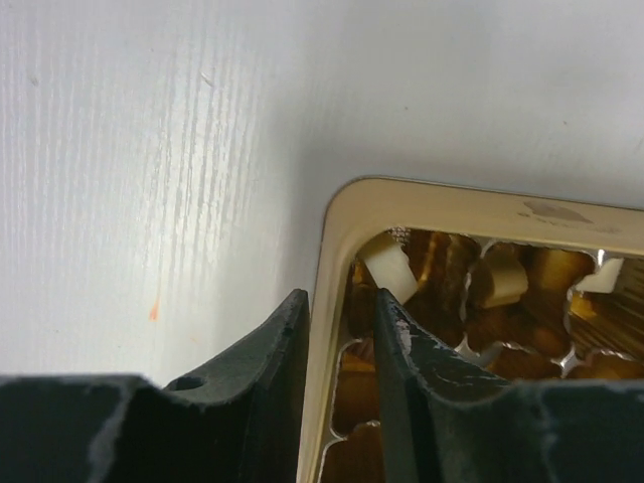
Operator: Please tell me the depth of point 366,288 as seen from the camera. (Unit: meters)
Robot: 0.162
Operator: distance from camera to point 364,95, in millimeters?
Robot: 169
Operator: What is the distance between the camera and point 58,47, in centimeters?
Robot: 15.8
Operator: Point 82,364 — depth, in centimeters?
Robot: 20.6
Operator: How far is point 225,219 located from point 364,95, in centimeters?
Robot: 7.6
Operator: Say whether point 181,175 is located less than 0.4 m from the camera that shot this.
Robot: yep
